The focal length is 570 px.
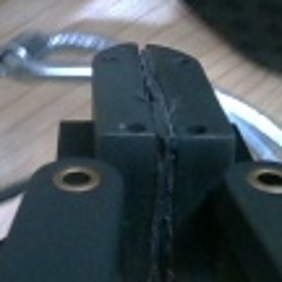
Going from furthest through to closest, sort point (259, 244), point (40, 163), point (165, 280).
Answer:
point (40, 163), point (165, 280), point (259, 244)

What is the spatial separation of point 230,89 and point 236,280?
142 millimetres

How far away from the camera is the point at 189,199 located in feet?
0.29

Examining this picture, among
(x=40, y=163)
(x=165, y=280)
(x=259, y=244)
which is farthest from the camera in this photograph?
(x=40, y=163)

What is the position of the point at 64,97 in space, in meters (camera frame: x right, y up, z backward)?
(-0.026, 0.015, -0.189)

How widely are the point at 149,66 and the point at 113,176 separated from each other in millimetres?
43

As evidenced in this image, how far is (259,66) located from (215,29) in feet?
0.10

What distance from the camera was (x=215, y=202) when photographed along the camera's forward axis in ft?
0.28

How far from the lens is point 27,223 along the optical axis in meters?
0.07

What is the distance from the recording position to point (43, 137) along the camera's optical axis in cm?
18.2

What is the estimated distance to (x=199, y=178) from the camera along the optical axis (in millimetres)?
87

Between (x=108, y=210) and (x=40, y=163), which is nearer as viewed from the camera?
(x=108, y=210)

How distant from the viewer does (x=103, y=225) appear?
0.227 feet

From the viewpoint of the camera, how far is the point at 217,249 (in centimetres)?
8.7

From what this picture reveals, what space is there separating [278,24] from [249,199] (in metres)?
0.13

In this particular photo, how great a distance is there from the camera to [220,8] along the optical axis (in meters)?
0.19

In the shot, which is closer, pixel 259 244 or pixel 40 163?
pixel 259 244

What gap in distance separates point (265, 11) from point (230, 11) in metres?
0.01

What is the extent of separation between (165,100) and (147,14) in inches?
4.74

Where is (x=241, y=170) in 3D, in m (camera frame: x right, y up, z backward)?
(0.014, -0.004, -0.083)

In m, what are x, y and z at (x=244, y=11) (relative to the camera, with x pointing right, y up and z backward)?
(0.034, 0.043, -0.190)

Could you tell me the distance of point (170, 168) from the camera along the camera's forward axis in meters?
0.09
